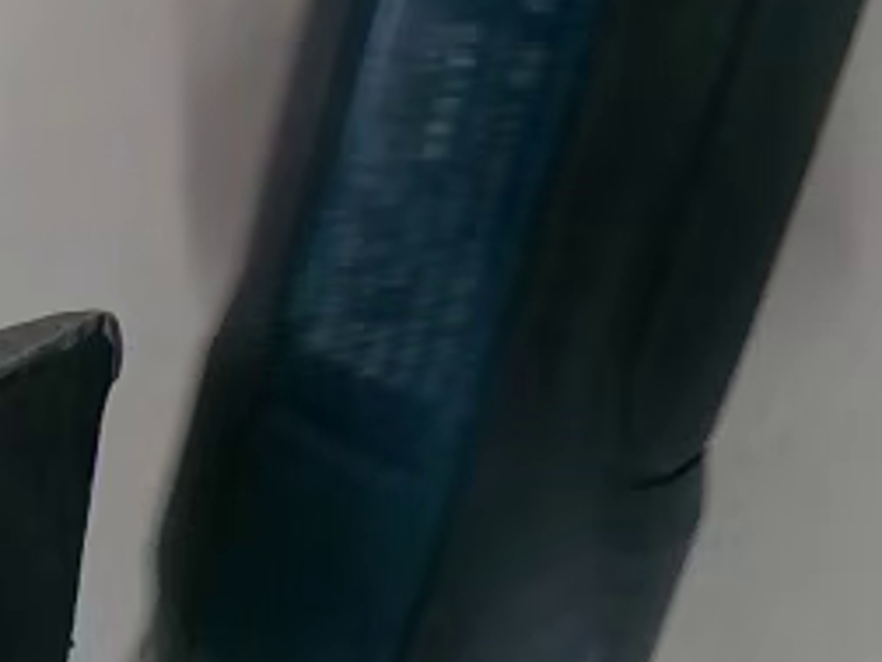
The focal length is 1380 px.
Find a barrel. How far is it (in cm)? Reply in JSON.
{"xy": [551, 138], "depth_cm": 7.8}
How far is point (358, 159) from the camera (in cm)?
8.1
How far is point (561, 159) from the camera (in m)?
0.079
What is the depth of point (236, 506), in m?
0.087
